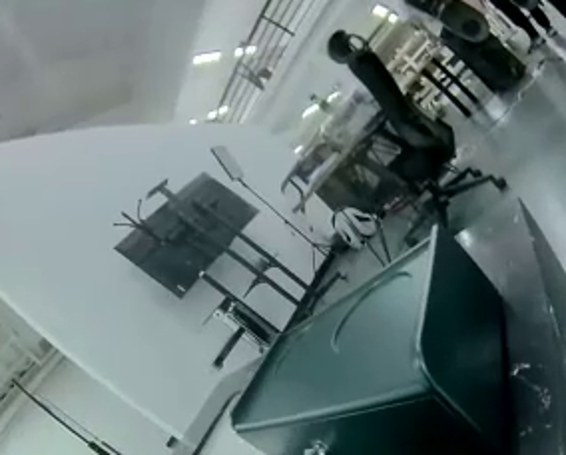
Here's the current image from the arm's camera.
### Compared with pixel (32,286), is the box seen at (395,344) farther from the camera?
No.

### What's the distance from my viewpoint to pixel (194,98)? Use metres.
It's roughly 7.087 m from the lens.

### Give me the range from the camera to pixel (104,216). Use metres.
Estimated at 2.335 m.

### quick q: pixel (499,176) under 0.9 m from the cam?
No.

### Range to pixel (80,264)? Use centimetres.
Pixel (80,264) sits about 197.4 cm away.

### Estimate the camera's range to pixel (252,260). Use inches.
I'd estimate 100.8 in.

